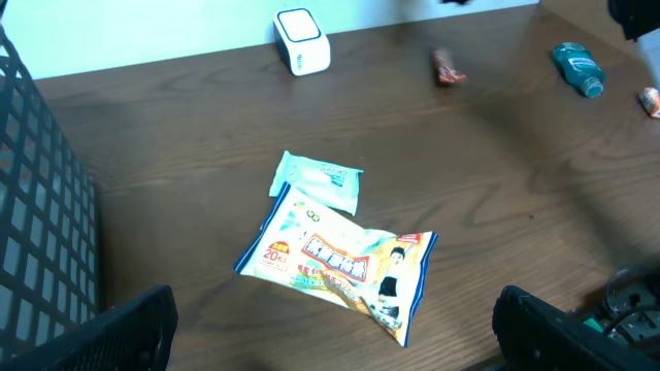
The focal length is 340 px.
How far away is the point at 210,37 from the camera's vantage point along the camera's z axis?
703 millimetres

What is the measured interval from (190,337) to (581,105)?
2.663 ft

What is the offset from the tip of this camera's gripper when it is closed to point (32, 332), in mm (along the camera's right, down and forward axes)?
(-203, 66, 130)

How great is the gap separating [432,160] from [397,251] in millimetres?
202

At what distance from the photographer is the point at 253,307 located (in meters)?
0.390

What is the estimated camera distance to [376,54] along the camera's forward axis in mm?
757

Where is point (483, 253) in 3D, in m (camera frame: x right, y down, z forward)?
(0.205, 0.092, 0.456)

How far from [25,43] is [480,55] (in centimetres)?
91.7

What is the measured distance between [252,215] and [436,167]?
304 millimetres

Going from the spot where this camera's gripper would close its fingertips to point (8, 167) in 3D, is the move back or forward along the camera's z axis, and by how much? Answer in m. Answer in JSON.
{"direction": "forward", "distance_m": 0.147}

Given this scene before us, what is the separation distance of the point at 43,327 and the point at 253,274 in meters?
0.206

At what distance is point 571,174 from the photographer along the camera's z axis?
0.559 meters

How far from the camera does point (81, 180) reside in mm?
399

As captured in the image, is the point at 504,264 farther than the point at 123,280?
Yes

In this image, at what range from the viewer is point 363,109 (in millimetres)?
630

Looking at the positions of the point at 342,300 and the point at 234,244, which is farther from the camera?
the point at 234,244

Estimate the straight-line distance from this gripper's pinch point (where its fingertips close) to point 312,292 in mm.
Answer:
324

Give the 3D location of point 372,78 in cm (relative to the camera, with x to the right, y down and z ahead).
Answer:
(8.2, -22.2, 69.5)

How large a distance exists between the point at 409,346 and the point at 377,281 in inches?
3.10

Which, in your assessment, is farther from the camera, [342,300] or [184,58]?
[184,58]

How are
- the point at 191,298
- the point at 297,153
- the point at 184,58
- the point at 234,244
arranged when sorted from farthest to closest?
the point at 184,58 → the point at 297,153 → the point at 234,244 → the point at 191,298

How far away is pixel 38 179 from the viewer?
0.284 m

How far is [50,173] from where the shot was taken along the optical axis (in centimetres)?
30.8

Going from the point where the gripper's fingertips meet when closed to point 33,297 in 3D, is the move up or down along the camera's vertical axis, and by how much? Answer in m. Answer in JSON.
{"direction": "down", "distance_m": 0.046}

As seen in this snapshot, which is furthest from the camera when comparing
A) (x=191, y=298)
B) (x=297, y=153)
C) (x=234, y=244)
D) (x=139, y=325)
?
(x=297, y=153)

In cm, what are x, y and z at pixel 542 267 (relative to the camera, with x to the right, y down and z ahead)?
(28.2, 11.0, 44.7)

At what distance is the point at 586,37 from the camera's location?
882 millimetres
